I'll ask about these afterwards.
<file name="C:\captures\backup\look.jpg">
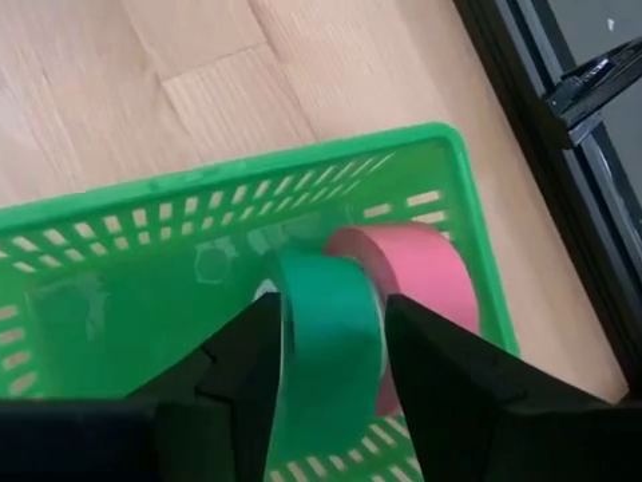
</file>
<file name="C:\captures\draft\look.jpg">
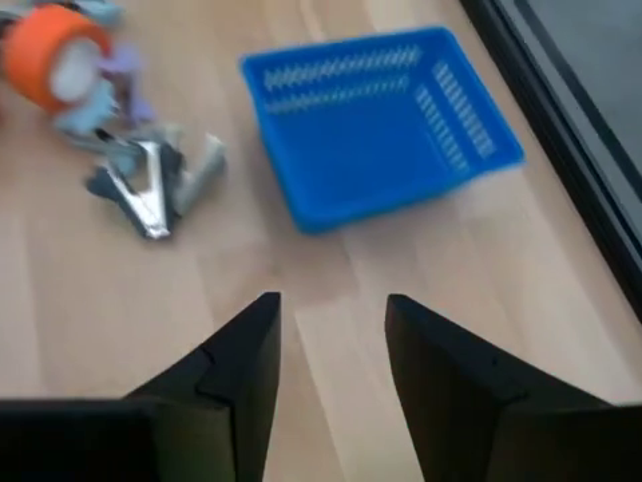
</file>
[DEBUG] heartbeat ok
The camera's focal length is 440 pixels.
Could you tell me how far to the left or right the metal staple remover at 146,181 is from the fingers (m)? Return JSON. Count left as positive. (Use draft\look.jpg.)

{"left_m": 0.108}

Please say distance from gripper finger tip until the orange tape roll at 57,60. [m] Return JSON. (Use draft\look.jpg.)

{"answer_m": 0.234}

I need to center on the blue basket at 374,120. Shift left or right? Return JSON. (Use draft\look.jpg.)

{"answer": "right"}

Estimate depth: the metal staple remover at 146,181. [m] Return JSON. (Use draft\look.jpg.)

{"answer_m": 0.278}

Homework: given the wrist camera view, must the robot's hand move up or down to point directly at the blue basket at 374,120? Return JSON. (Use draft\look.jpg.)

{"answer": "up"}

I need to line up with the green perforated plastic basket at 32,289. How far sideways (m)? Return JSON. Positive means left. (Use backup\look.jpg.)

{"left_m": 0.097}

